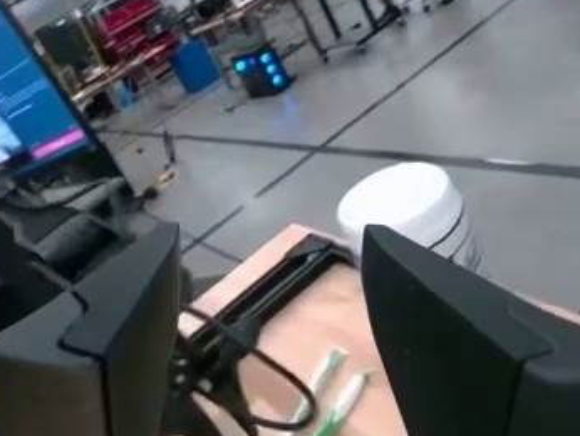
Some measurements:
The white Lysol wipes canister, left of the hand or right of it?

Looks like right.

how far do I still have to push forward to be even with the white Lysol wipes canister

334 mm in the pointing direction.

